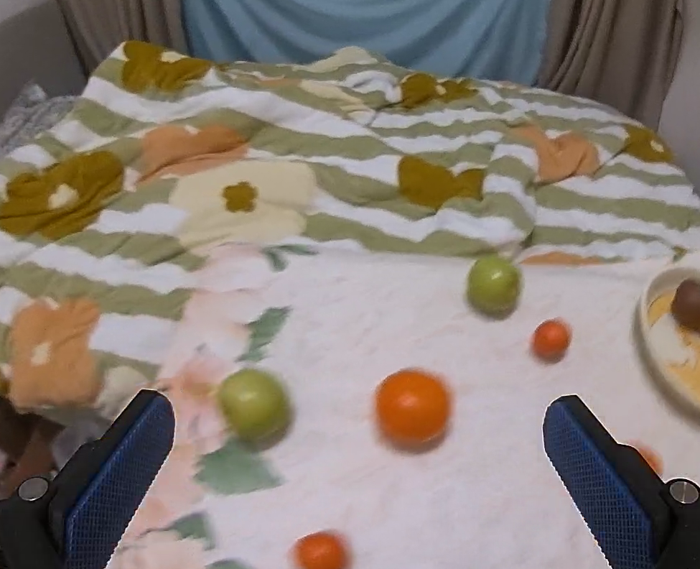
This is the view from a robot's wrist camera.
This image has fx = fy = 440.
Estimate how far from the lens the surface at 361,14 is.
(a) 164.1 inches
(b) 29.6 inches
(c) 52.4 inches
(d) 92.7 inches

c

How far away from the viewer does the surface at 227,57 sit?
(a) 57.9 inches
(b) 104.6 inches
(c) 188.9 inches
(d) 32.0 inches

a

what's the real distance the surface at 361,14 to the surface at 227,57
(a) 30.7 inches
(b) 20.9 inches

b

quick check: the surface at 185,360 or the surface at 487,463 closer to cam?
(a) the surface at 487,463
(b) the surface at 185,360

a

How much farther from the viewer is the surface at 350,93 than the surface at 36,368?
(a) 70.6 inches
(b) 19.2 inches
(c) 36.8 inches

b

Compute the norm of the vector from the surface at 350,93 to the surface at 514,201.
(a) 74.9 inches
(b) 22.5 inches
(c) 12.3 inches
(d) 41.1 inches

b

